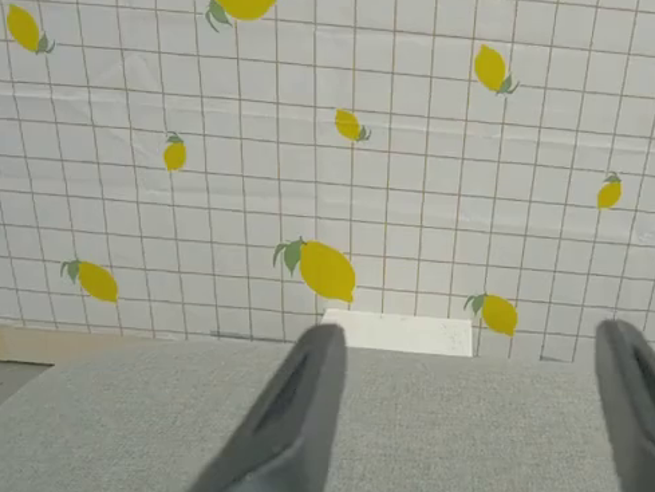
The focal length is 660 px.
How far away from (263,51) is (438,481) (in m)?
0.68

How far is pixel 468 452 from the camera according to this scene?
1.123 feet

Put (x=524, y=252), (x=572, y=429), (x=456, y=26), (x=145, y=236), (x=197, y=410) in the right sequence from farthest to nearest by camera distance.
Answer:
1. (x=145, y=236)
2. (x=524, y=252)
3. (x=456, y=26)
4. (x=197, y=410)
5. (x=572, y=429)

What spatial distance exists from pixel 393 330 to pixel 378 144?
0.26m

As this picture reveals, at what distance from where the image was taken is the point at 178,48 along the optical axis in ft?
2.96

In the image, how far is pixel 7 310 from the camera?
1096 mm

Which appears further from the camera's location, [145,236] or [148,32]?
[145,236]

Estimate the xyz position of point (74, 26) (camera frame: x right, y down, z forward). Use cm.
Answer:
(-31.5, -27.5, 91.5)

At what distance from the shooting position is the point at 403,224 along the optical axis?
0.93 metres

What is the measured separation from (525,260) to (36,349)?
2.528 ft

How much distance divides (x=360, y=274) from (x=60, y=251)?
1.435ft

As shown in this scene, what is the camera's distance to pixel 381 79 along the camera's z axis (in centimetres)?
87.0

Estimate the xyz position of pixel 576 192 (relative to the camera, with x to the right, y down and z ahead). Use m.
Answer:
(0.334, -0.075, 0.871)

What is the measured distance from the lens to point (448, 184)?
90.1cm

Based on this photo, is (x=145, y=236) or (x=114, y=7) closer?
(x=114, y=7)

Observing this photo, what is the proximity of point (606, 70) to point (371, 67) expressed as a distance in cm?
29.8

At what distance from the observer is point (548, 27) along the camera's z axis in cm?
81.2

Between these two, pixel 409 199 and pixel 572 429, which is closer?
pixel 572 429

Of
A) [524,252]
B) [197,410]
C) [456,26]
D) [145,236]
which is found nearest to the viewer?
[197,410]

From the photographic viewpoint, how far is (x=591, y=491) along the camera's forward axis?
1.006 ft

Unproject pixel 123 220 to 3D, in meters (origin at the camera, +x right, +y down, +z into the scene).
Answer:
(-0.286, -0.034, 1.005)

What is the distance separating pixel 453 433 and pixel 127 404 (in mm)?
195

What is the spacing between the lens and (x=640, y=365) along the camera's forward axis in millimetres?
107
